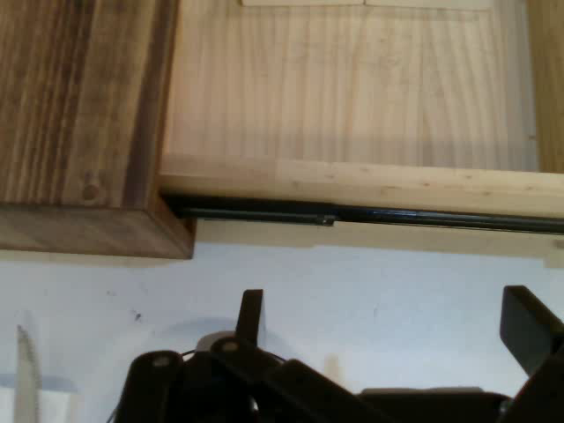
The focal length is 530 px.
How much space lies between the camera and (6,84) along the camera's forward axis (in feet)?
1.08

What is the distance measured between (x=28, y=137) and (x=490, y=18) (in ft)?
1.24

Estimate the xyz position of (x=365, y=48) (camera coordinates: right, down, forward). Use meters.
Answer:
(0.071, -0.140, 0.459)

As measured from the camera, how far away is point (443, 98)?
443mm

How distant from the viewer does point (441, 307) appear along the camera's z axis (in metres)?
0.41

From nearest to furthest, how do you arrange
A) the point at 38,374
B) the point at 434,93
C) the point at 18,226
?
the point at 18,226, the point at 38,374, the point at 434,93

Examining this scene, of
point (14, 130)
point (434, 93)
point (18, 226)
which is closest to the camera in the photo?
point (14, 130)

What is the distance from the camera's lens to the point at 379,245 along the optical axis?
1.407ft

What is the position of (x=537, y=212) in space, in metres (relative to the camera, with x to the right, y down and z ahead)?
(0.172, 0.001, 0.364)

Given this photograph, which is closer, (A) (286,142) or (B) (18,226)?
(B) (18,226)

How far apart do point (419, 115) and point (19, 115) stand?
295 millimetres

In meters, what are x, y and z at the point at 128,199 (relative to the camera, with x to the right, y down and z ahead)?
(-0.087, -0.006, 0.303)

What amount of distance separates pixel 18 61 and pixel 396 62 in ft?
0.95

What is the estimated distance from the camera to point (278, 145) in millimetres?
436

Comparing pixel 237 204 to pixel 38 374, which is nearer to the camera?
pixel 237 204

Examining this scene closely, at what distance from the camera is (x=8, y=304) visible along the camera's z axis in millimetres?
429

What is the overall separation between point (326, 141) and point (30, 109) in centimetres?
21.9

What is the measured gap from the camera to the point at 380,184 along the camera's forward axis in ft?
1.07

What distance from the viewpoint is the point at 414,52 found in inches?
17.97

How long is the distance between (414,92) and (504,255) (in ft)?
0.49

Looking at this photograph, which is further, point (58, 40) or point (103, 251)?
point (103, 251)

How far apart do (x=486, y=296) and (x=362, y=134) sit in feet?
0.52

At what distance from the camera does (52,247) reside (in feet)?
1.37
